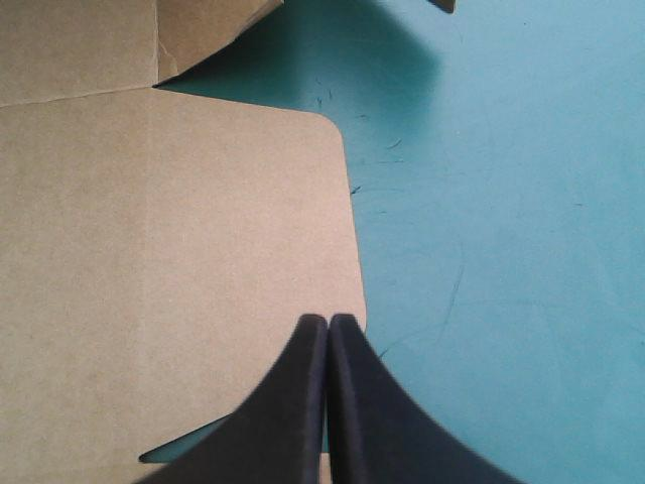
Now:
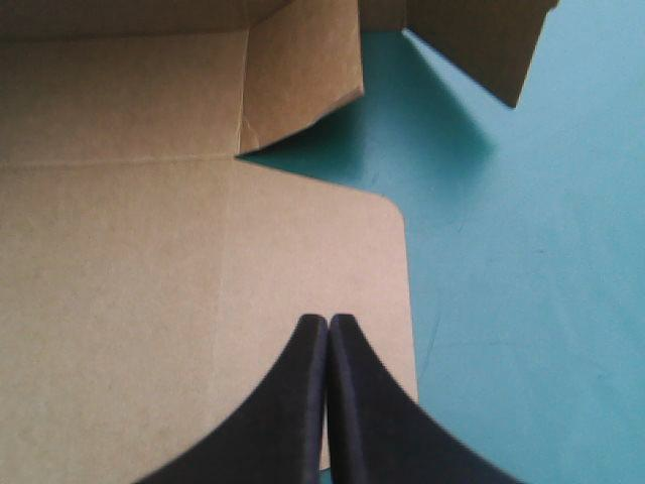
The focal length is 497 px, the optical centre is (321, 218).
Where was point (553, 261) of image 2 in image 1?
[596, 215]
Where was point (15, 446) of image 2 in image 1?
out of view
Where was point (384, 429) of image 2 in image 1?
on the gripper
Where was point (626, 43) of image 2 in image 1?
out of view
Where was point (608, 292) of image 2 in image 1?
out of view
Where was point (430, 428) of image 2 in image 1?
on the gripper
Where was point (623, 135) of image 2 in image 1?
out of view
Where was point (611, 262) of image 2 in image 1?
out of view
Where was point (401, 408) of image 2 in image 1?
on the gripper
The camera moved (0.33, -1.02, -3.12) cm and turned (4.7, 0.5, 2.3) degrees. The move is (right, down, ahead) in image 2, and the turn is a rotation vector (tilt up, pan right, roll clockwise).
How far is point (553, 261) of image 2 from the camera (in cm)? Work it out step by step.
Match in image 1: (596, 215)
Lens distortion: small
With the camera's turn undone = (596, 215) rotated by (-4.7, -0.5, -2.3) degrees = (591, 245)
Parallax in x = 591 - 553 = 38 px
Pixels from centre = 591 - 321 = 270 px
Depth = (focal length × move right - pixels from centre × move ahead) / parallax = (497 × 0.33 - 270 × (-3.12)) / 38 = (164.01 - (-842.4)) / 38 = 1006.41 / 38 = 26.5 cm
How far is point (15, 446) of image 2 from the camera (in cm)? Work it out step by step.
Match in image 1: out of view, so can't triangulate
Depth ≈ 24.1 cm
